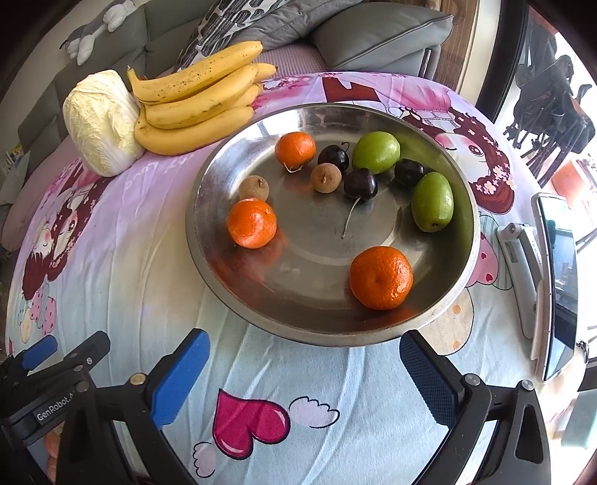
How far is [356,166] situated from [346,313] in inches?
4.94

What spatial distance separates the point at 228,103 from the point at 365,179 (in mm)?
202

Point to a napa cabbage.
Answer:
(102, 121)

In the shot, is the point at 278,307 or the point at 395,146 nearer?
the point at 278,307

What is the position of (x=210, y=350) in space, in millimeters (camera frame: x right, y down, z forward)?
(-65, 62, 143)

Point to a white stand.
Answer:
(521,279)

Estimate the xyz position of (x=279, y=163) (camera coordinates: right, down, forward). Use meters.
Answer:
(-0.023, -0.099, 0.210)

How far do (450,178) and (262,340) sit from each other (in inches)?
8.09

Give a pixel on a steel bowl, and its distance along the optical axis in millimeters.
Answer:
[443, 179], 154 millimeters

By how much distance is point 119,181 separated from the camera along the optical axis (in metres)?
0.24

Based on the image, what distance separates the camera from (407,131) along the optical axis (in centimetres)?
18.6

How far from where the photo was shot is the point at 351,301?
15.2 cm

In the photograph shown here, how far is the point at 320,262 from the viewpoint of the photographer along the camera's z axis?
0.17 m

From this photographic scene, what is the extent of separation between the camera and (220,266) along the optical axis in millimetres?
149

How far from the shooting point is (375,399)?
0.12 m

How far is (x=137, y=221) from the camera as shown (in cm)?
20.5

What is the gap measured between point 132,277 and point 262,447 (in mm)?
186

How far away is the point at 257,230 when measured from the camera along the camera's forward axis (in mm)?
152

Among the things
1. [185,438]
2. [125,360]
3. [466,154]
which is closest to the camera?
[185,438]
